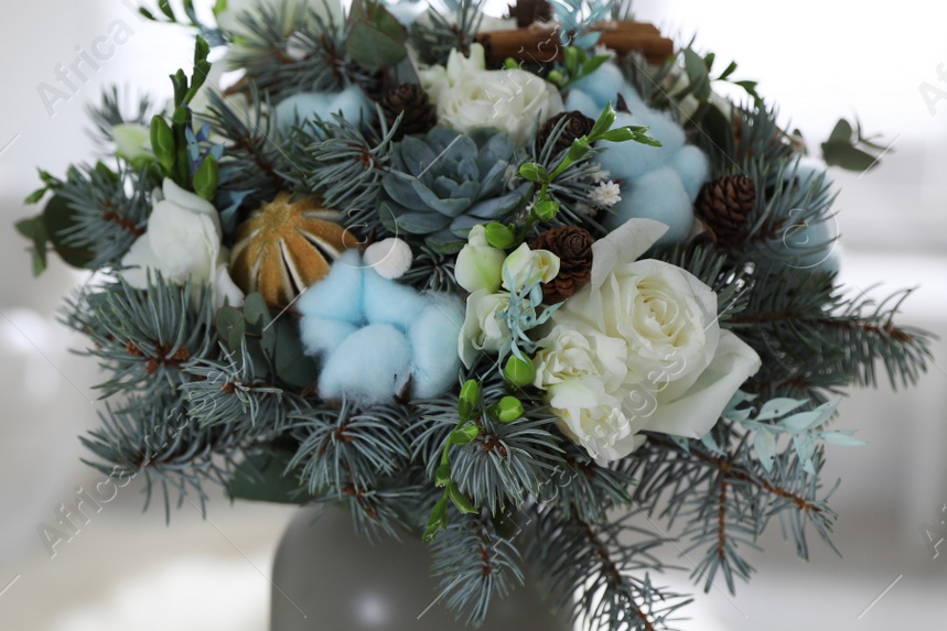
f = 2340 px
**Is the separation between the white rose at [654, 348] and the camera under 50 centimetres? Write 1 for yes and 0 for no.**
0

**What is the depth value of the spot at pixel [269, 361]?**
around 115.5 centimetres

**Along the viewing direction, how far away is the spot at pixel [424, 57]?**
around 119.8 centimetres

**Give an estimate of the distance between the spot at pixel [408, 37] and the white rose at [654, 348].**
around 23.1 centimetres

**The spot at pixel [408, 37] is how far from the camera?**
around 120.0 centimetres

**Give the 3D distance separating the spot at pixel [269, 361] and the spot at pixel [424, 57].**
around 18.2 centimetres

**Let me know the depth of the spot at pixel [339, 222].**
around 115.2 centimetres

